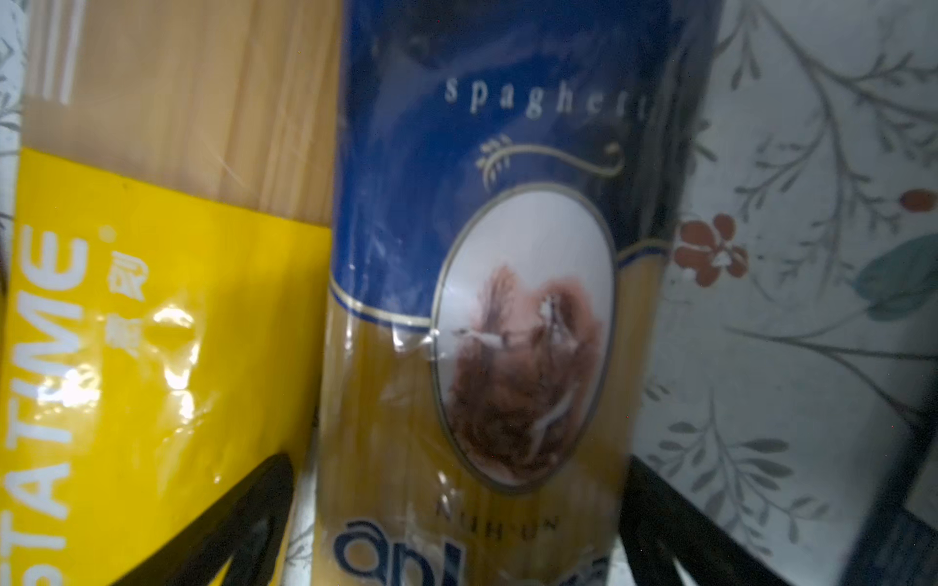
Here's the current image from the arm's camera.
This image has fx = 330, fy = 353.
Query: Horizontal and vertical move so the jaws point at the dark-blue ankara bag at (472, 304)? Round it. Don't use digits.
Result: Zero inches right, two inches up.
